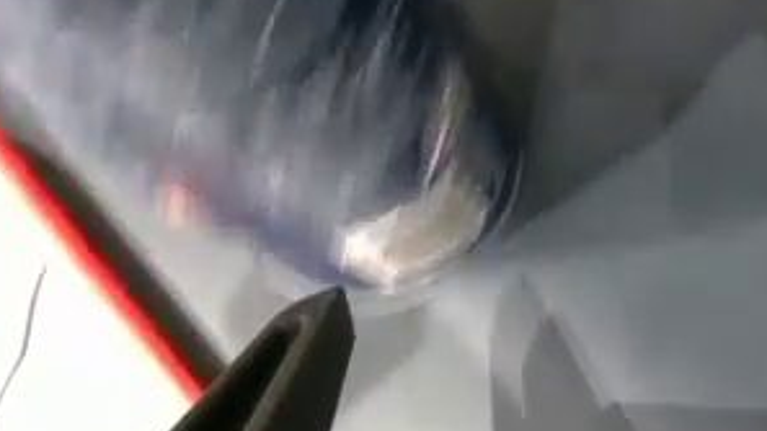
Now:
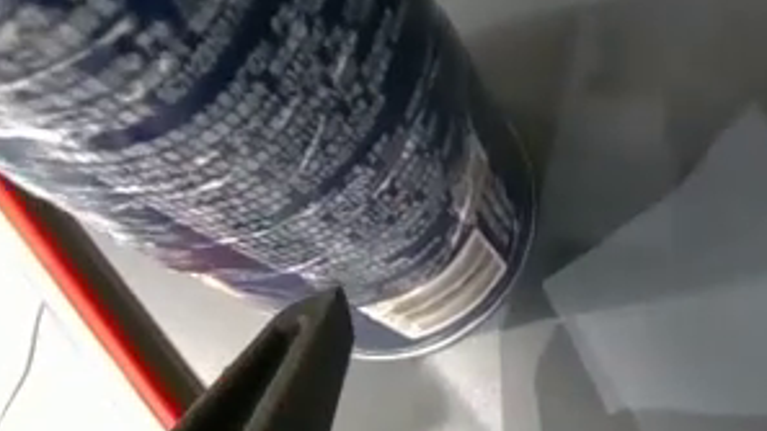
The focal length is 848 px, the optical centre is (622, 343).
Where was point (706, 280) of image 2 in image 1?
[697, 218]
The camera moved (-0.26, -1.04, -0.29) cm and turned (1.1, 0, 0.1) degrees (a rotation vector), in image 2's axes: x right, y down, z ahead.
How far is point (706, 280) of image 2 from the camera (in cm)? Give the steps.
Match in image 1: (697, 218)
Lens distortion: small
Without the rotation = (697, 218) rotated by (-1.1, 0, -0.1) degrees = (697, 234)
Parallax in y = 234 - 280 = -46 px
Pixels from centre = 234 - 343 = -109 px
Depth = (focal length * move down - pixels from centre * move ahead) / parallax = (848 * (-1.04) - (-109) * (-0.29)) / (-46) = (-881.92 - 31.61) / (-46) = -913.53 / (-46) = 19.9 cm
